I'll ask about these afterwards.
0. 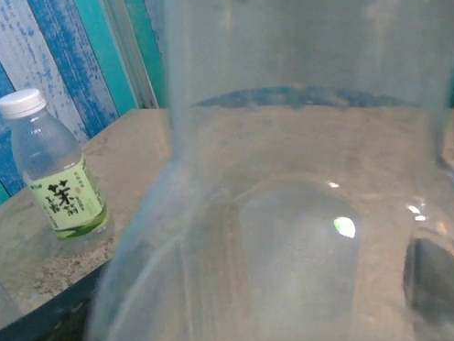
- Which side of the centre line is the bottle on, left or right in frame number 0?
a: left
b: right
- a
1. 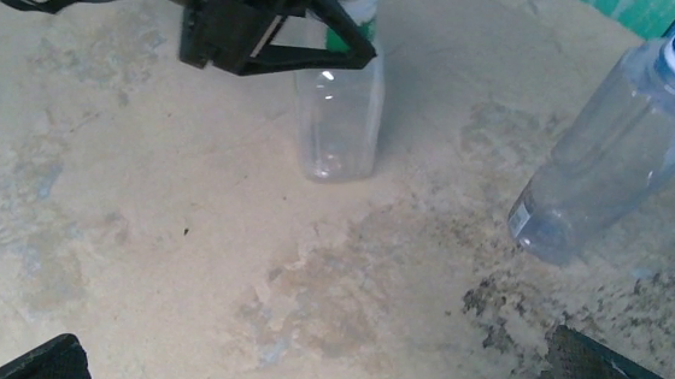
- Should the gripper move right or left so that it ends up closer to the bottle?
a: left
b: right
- b
